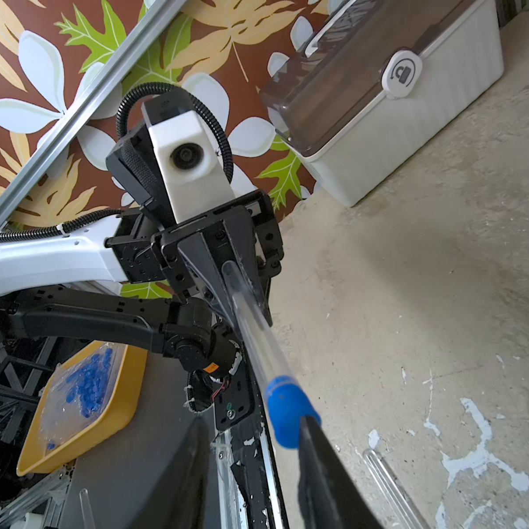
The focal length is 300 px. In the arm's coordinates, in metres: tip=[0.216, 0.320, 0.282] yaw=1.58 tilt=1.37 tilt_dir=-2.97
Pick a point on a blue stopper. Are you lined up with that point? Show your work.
Blue stopper: at (287, 412)
Where the gripper would land if it went straight down: (268, 442)
Error right in the image ≈ 0.010 m
Error up in the image ≈ 0.006 m
Image right, in the arm's axes = (cos(yaw), sin(yaw)) = (cos(1.58), sin(1.58)) = (-0.009, 1.000)
Image up, in the arm's axes = (-sin(yaw), cos(yaw)) = (-1.000, -0.009)
Move = error right × image right + error up × image up = 0.010 × (-0.009, 1.000) + 0.006 × (-1.000, -0.009) = (-0.006, 0.010) m
Goal = tip + move = (0.216, 0.320) + (-0.006, 0.010) = (0.210, 0.330) m
Length of the move = √((-0.006)² + 0.010²) = 0.012 m
Lined up (within 0.02 m)? 0.012 < 0.02, so yes
